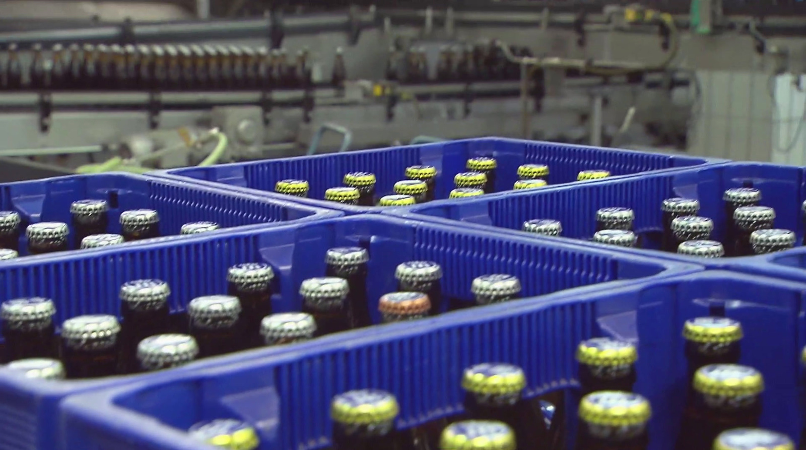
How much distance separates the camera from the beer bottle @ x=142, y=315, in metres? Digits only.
0.96

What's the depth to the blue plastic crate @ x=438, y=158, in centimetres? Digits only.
148

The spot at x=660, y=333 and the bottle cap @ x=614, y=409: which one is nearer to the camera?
bottle cap @ x=614, y=409

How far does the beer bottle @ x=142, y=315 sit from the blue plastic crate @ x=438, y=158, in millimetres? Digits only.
561

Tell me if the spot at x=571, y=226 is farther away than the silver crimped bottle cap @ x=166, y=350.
yes

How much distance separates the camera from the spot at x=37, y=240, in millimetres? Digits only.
1116

